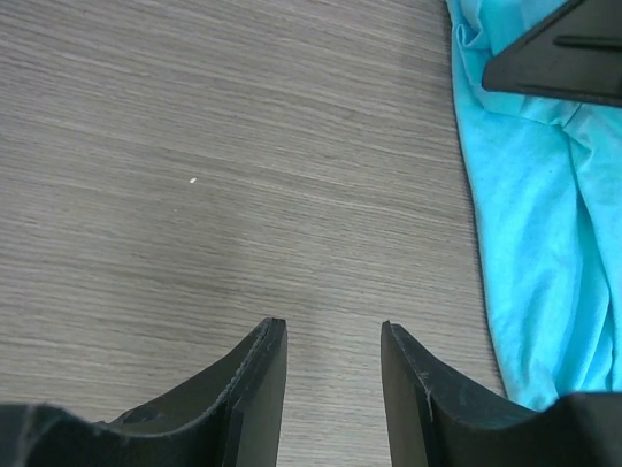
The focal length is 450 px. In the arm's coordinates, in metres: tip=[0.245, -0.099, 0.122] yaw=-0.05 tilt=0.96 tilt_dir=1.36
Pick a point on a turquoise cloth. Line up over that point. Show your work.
Turquoise cloth: pixel (590, 192)
Going straight down, the gripper lands at: (290, 322)
Gap right in the image: about 0.191 m
Gap up in the image: about 0.083 m
Image right, in the arm's axes = (cos(yaw), sin(yaw)) = (cos(-0.05), sin(-0.05)) = (0.999, -0.050)
Image up, in the arm's axes = (-sin(yaw), cos(yaw)) = (0.050, 0.999)
Move = gap right * image right + gap up * image up = 0.191 * (0.999, -0.050) + 0.083 * (0.050, 0.999) = (0.195, 0.073) m
Target = tip + move = (0.245, -0.099) + (0.195, 0.073) = (0.440, -0.026) m
Length of the move = sqrt(0.195^2 + 0.073^2) = 0.208 m
Lined up before the move (within 0.02 m)? 0.208 >= 0.02, so no
